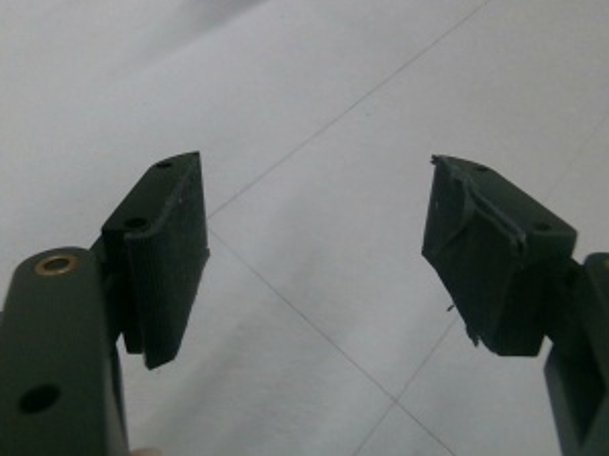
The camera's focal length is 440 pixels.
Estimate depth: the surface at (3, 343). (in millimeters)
59 mm

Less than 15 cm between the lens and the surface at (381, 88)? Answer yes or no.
No

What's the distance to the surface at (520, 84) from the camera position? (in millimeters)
233 mm

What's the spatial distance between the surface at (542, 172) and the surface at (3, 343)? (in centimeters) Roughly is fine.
21 cm

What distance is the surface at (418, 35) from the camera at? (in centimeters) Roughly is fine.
24 cm

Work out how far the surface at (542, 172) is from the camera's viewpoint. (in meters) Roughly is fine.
0.20 m

